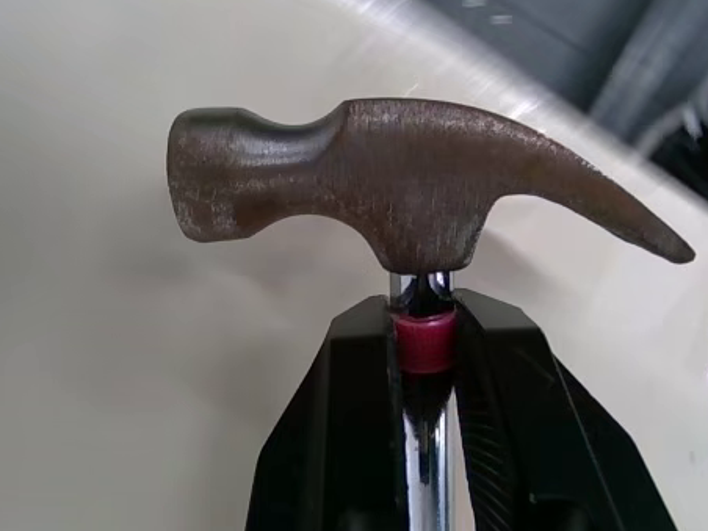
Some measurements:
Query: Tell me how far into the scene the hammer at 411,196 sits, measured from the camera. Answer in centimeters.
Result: 9cm
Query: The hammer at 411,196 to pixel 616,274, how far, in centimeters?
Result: 6cm
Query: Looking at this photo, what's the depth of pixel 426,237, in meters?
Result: 0.09m
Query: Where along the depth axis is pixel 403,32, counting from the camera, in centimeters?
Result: 12cm
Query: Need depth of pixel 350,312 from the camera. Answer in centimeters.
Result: 9cm
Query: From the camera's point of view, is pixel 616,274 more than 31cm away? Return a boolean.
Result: false
